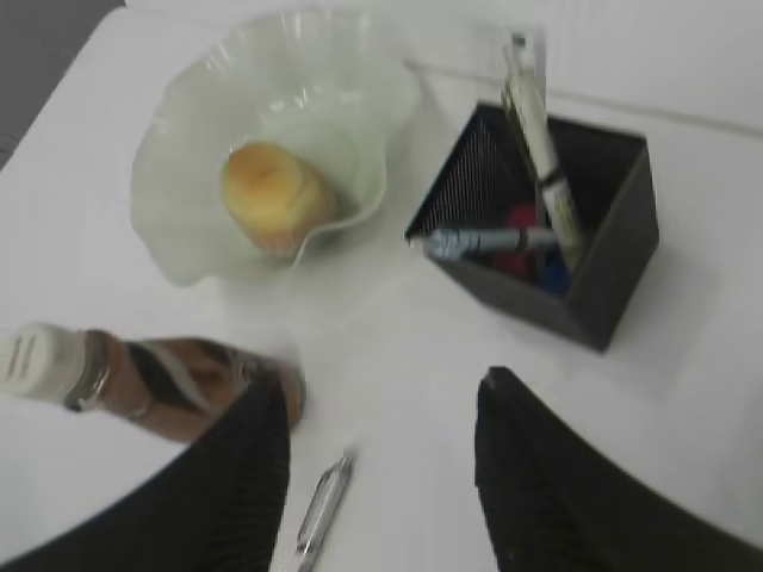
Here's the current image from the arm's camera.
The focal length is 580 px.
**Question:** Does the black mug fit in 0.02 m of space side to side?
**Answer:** There isn't a black mug in this view.

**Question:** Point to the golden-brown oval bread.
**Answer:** 277,190

